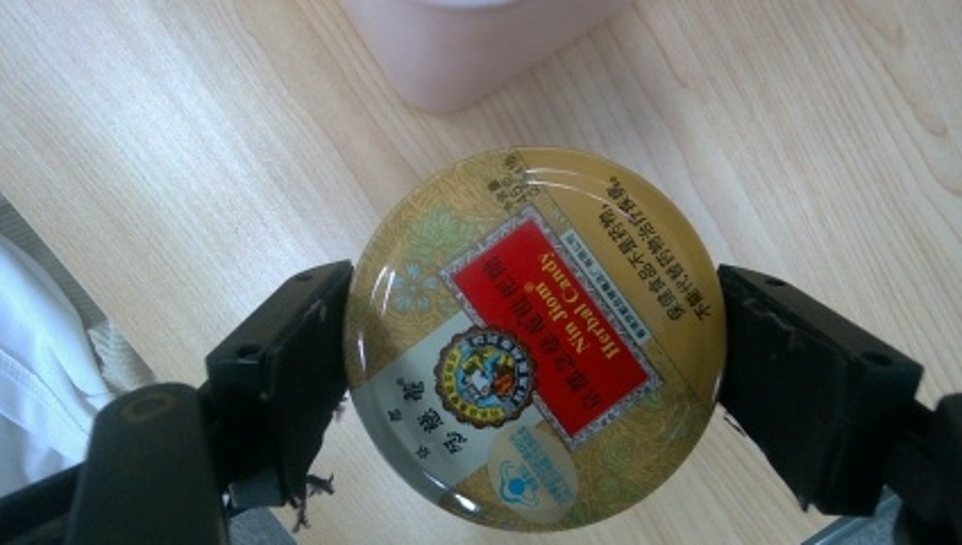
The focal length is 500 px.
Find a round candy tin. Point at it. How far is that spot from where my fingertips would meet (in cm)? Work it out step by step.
Where the fingertips would meet: at (519, 300), depth ≈ 11.2 cm
Round candy tin: at (536, 323), depth ≈ 8.2 cm
Forward = object depth - fingertip depth = 8.2 - 11.2 = -3.0 cm
Right of the fingertips ≈ 0.1 cm
Down from the fingertips ≈ 0.2 cm
Total distance = √(forward² + right² + down²) = √((-3.0)² + 0.1² + 0.2²) = 3.0 cm
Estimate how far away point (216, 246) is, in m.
0.203
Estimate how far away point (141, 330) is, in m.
0.205
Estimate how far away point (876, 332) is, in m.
0.239
